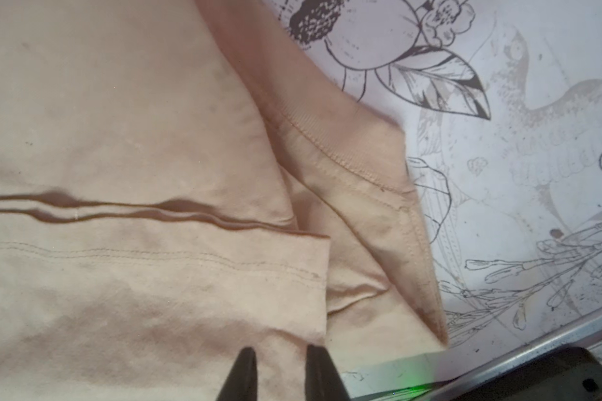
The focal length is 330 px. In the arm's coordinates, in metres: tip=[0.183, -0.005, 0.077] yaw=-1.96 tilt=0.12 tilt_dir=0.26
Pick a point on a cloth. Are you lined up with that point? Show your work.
Cloth: at (115, 196)
Where the gripper would land: (294, 262)
Error right in the picture ≈ -0.081 m
Error up in the picture ≈ 0.023 m
Picture right, in the arm's axes = (cos(yaw), sin(yaw)) = (cos(-1.96), sin(-1.96)) = (-0.379, -0.925)
Picture up, in the arm's axes = (-sin(yaw), cos(yaw)) = (0.925, -0.379)
Move = error right × picture right + error up × picture up = -0.081 × (-0.379, -0.925) + 0.023 × (0.925, -0.379) = (0.052, 0.066) m
Goal = tip + move = (0.183, -0.005) + (0.052, 0.066) = (0.235, 0.061) m
Distance to move = √(0.052² + 0.066²) = 0.084 m
Lined up (within 0.02 m)? 0.084 ≥ 0.02, so no
